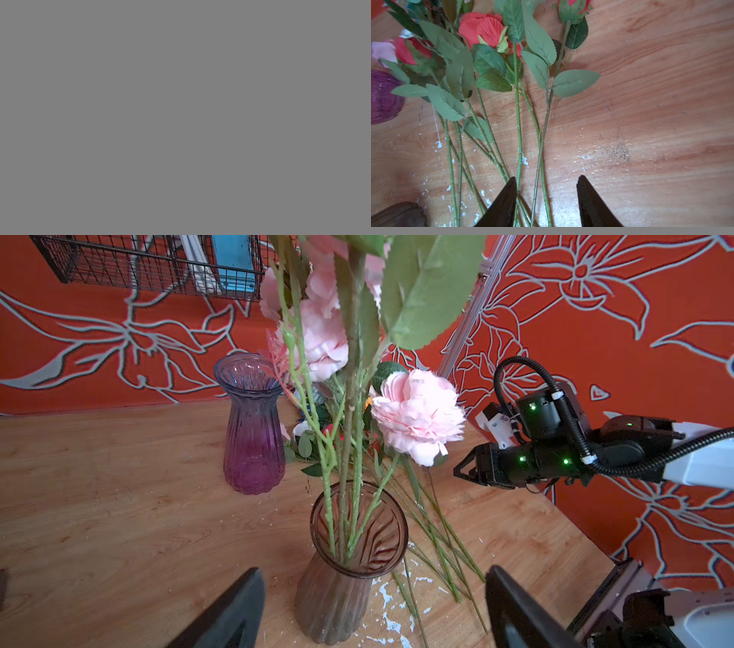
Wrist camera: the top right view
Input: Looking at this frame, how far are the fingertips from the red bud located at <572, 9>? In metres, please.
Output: I estimate 0.188 m.
